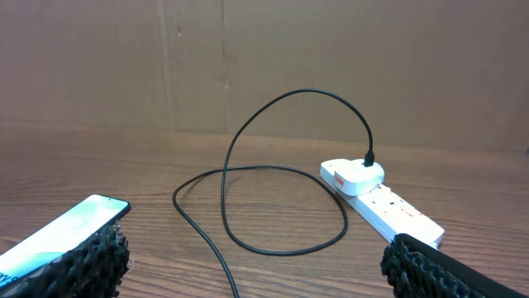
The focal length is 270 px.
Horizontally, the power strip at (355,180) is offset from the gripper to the right.
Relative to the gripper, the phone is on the left.
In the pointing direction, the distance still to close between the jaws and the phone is nine inches.
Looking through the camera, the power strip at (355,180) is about fifteen inches away.
